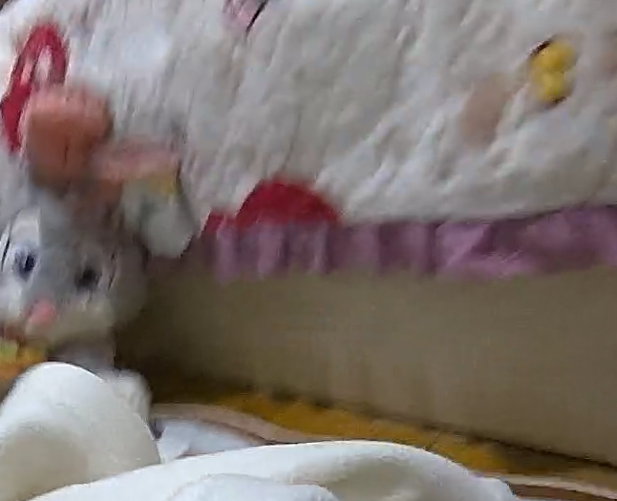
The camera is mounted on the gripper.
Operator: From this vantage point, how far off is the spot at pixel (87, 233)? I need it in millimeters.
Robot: 769
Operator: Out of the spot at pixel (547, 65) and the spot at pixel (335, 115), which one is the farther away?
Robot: spot at pixel (335, 115)
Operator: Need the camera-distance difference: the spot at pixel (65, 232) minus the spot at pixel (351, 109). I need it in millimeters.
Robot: 201
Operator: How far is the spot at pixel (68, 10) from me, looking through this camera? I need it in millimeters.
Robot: 825
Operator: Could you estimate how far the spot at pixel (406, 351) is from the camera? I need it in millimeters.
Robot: 643
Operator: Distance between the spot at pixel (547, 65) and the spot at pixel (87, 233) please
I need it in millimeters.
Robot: 537
